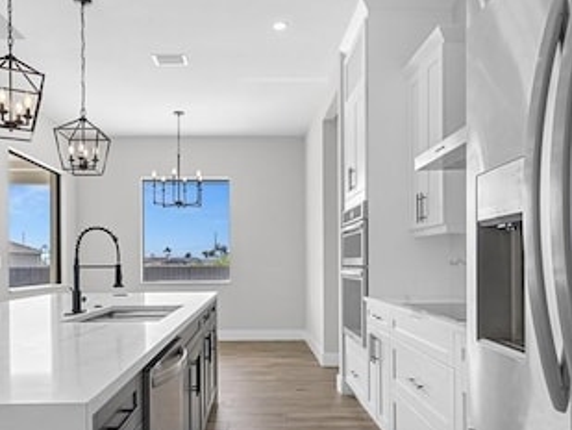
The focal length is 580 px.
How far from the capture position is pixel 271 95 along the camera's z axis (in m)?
6.41

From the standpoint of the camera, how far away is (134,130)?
8.06 metres

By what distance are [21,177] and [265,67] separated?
3273 mm

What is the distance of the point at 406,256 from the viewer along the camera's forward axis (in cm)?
397

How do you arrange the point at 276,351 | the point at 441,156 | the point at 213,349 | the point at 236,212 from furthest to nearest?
the point at 236,212 → the point at 276,351 → the point at 213,349 → the point at 441,156

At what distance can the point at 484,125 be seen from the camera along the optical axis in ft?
4.26

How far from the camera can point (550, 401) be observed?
3.04 feet

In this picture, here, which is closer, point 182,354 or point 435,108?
point 182,354

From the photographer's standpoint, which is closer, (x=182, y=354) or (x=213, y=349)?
(x=182, y=354)

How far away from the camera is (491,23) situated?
4.13ft

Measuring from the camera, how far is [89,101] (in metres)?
6.56

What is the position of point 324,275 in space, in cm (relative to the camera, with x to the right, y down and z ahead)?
(42, 69, 646)

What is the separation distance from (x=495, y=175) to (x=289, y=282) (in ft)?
23.8

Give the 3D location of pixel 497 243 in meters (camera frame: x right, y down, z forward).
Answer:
(0.47, 0.07, 1.32)

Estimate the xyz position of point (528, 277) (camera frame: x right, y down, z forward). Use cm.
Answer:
(37, 10, 92)

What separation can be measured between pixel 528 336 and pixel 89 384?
0.84 m

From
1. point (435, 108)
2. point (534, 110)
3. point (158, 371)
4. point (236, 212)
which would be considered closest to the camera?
point (534, 110)

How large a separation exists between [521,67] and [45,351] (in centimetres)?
132

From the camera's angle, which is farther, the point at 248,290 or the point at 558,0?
the point at 248,290

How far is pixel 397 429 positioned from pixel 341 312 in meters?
1.78

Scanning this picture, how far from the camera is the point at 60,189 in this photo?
7736 mm

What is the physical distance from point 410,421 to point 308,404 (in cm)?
161

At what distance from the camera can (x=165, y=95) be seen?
6.39 metres
